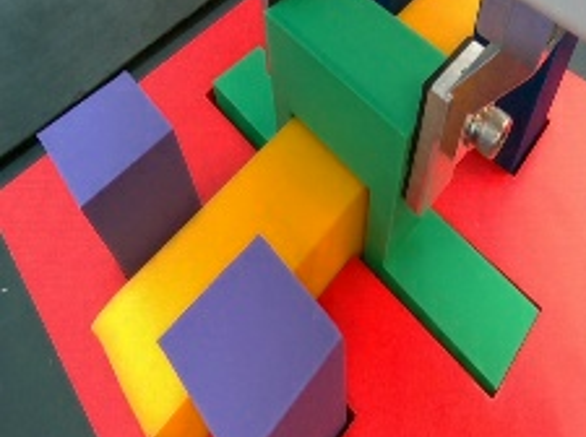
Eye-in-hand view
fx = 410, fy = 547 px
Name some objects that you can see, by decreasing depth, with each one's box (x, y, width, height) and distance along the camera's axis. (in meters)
dark blue block: [495, 34, 83, 140], 0.152 m
purple block: [39, 73, 162, 203], 0.118 m

